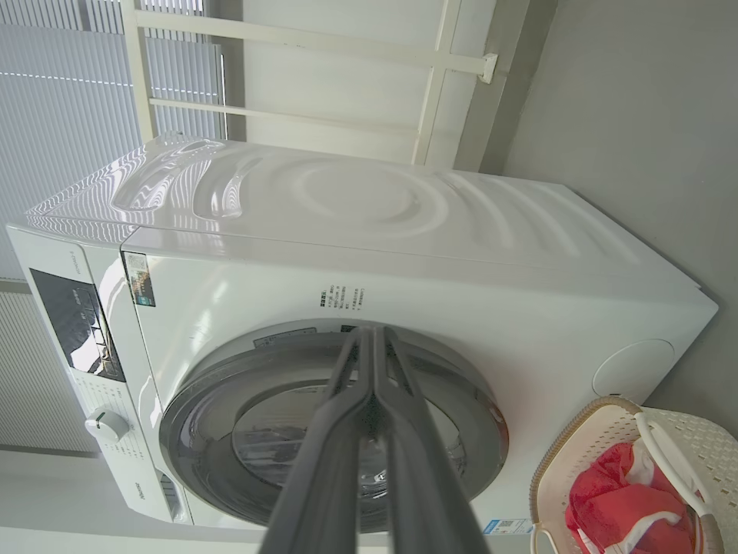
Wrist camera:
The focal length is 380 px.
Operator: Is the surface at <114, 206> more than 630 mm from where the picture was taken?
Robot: No
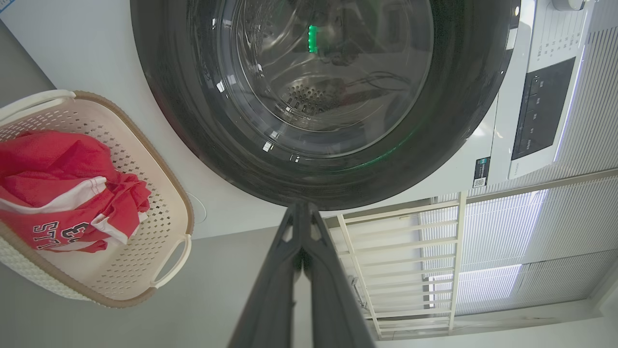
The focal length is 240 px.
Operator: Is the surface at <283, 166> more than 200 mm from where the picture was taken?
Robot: Yes
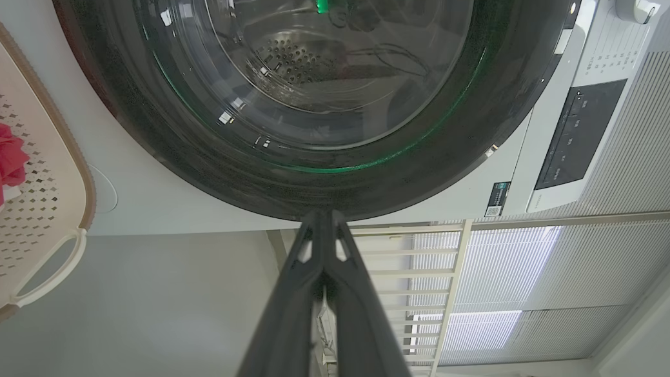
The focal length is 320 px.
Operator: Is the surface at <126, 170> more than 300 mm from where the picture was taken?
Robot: Yes
